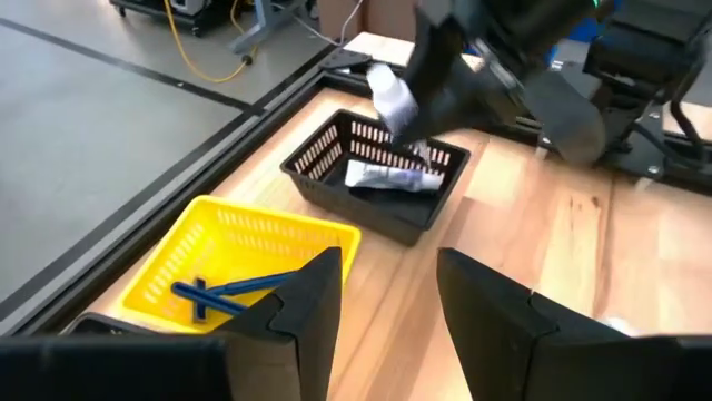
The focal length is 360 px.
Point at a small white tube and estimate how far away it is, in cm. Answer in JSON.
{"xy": [367, 176], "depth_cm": 37.6}
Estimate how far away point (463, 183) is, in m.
0.398
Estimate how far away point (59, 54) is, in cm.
248.2
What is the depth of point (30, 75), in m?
2.296
